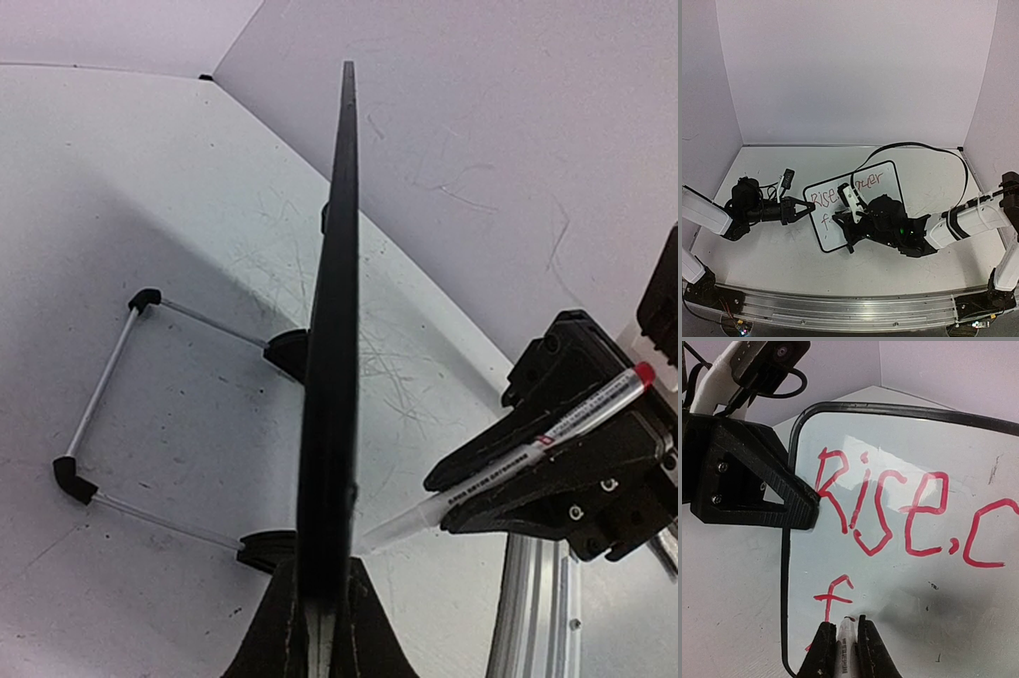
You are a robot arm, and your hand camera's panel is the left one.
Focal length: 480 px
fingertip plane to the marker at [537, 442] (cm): 5.4
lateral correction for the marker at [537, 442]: right
